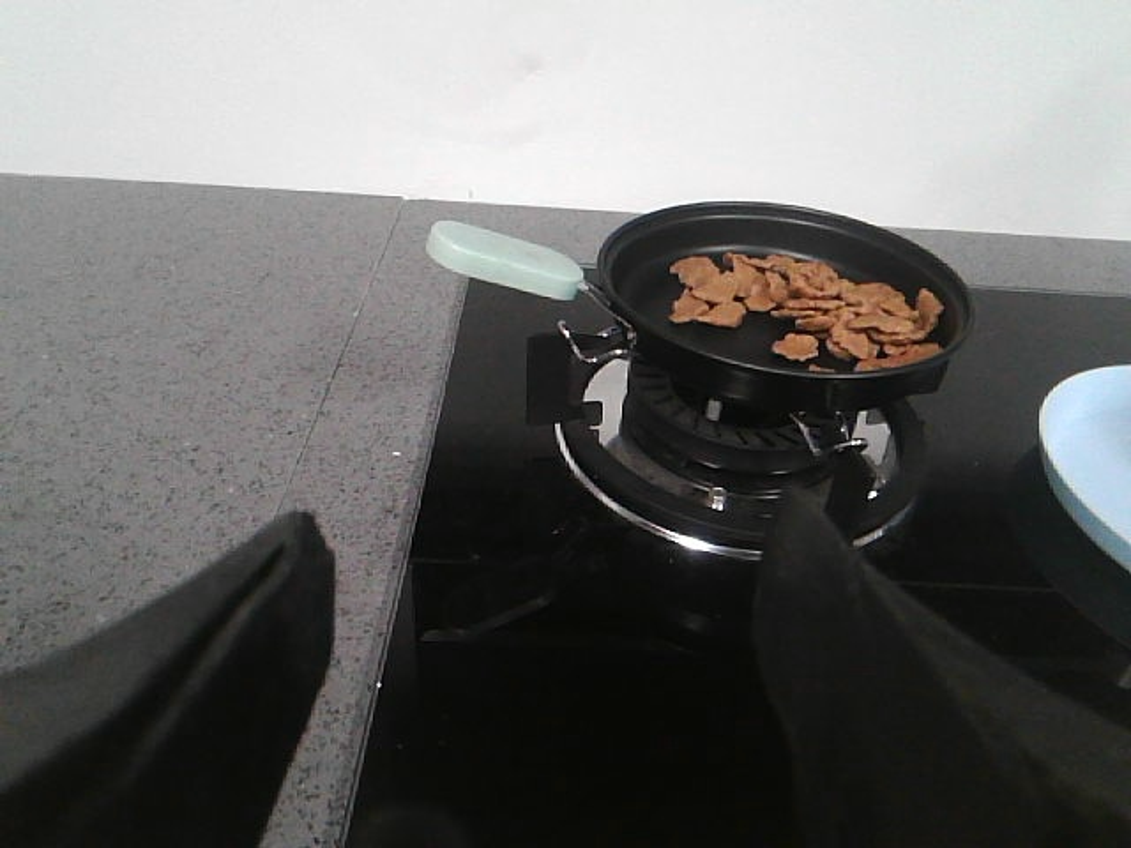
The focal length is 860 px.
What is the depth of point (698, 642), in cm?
32.8
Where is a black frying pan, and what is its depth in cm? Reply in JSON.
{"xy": [728, 363], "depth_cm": 32.8}
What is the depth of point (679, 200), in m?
0.654
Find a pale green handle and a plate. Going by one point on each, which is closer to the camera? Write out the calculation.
Pale green handle: at (472, 251), depth ≈ 32.8 cm
Plate: at (1085, 414), depth ≈ 42.9 cm
Comparison: 32.8 < 42.9
Closer to the camera: pale green handle
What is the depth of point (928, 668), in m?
0.081
